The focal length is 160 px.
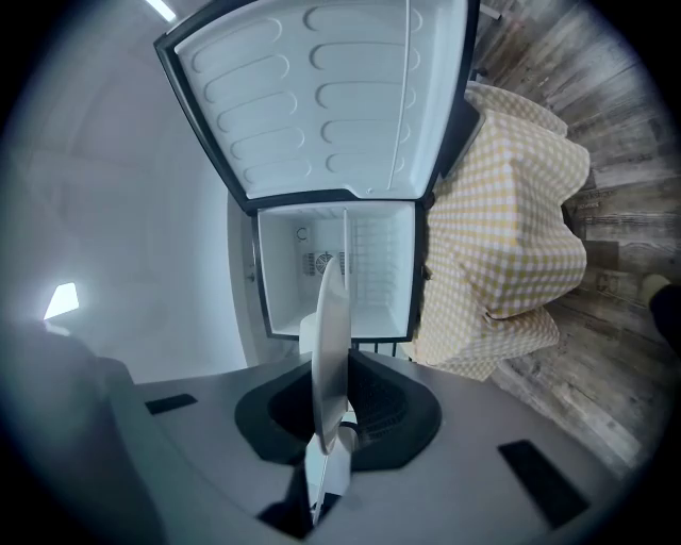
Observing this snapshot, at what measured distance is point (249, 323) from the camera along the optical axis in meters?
1.631

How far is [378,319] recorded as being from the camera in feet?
1.720

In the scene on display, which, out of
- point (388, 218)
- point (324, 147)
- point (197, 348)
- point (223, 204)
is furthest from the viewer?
point (197, 348)

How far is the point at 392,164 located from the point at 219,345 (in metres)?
2.254

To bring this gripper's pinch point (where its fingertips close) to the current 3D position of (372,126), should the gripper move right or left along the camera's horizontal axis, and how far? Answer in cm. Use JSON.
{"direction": "right", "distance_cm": 5.8}

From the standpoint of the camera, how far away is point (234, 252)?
4.677 ft

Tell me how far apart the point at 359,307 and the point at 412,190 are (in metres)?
0.464

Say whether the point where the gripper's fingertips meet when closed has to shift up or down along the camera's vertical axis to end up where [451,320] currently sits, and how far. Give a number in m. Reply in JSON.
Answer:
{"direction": "down", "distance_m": 0.043}

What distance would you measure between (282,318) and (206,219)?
1623 millimetres

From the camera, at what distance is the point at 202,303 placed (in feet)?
4.903

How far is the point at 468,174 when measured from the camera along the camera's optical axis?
0.670ft

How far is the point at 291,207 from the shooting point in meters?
0.385

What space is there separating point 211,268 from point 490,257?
1.985 m

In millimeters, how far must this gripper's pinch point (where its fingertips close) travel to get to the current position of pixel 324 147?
304

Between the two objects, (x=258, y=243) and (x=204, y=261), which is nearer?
(x=258, y=243)

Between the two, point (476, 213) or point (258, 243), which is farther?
point (258, 243)

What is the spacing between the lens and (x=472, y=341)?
0.719 ft

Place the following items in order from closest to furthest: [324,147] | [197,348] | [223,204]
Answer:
[324,147] < [223,204] < [197,348]

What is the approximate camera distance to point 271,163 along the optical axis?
26.1cm

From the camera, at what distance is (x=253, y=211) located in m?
0.386

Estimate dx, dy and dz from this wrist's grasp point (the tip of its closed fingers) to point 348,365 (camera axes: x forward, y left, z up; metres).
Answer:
(-0.010, -0.012, -0.007)

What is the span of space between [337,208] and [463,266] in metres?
0.314

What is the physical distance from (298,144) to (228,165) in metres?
0.152

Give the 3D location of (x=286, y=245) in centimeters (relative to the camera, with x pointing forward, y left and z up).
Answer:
(55.1, 19.1, 10.0)

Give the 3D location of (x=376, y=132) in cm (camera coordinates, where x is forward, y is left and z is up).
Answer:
(21.0, -5.8, 23.0)

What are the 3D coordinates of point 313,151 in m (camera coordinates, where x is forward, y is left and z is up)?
(0.246, 0.049, 0.217)

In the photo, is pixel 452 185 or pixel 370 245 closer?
pixel 452 185
